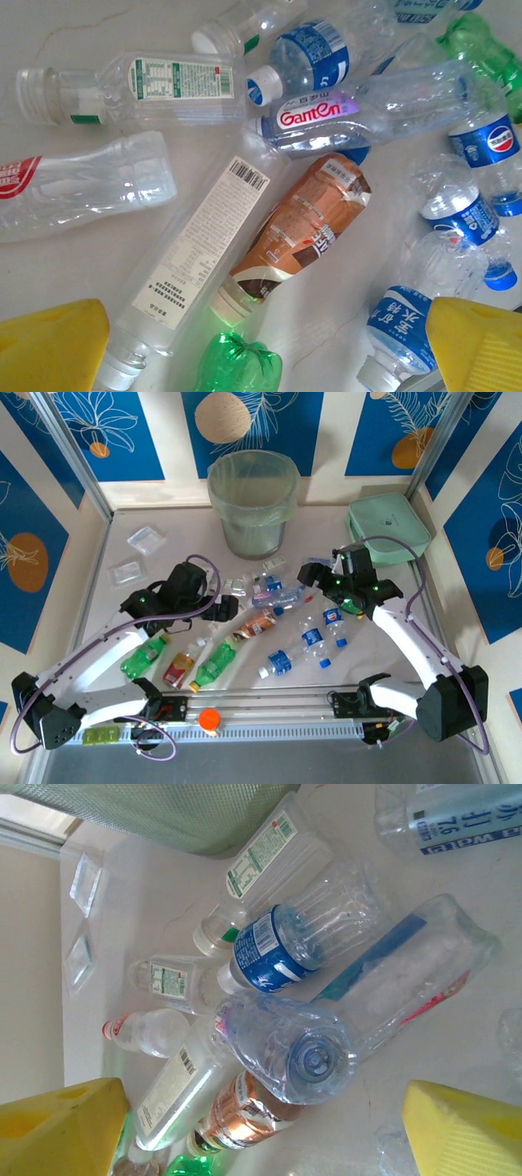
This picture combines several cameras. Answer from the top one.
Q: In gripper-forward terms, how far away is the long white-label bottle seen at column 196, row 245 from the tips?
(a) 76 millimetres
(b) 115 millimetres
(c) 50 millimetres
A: (b) 115 millimetres
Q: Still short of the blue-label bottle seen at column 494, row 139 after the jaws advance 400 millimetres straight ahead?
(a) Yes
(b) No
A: (b) No
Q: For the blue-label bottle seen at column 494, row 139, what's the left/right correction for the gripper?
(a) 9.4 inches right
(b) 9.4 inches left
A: (a) 9.4 inches right
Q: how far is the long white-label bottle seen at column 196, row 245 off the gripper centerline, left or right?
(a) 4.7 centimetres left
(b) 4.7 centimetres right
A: (a) 4.7 centimetres left
